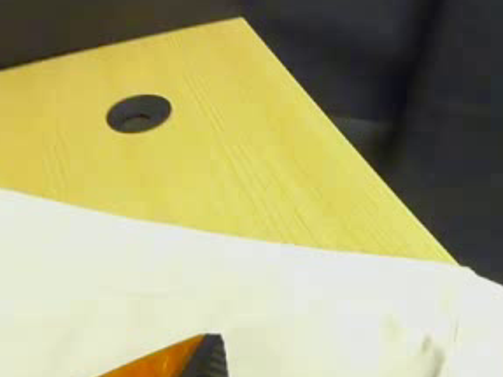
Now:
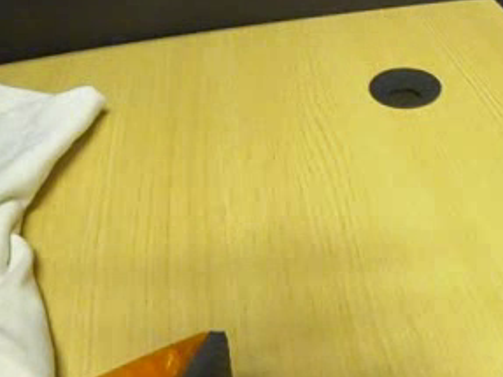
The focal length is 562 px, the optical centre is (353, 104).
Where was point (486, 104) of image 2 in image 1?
[210, 121]
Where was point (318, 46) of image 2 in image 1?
[67, 81]
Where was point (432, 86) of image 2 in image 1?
[163, 109]
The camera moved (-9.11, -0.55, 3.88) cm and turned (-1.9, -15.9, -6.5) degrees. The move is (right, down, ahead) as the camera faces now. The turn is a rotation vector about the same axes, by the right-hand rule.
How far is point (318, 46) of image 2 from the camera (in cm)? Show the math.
In image 1: (67, 81)
Lens distortion: too large to triangulate
Estimated depth ≈ 50.0 cm
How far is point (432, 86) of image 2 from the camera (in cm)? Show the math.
In image 1: (163, 109)
Lens distortion: too large to triangulate
Estimated depth ≈ 44.7 cm
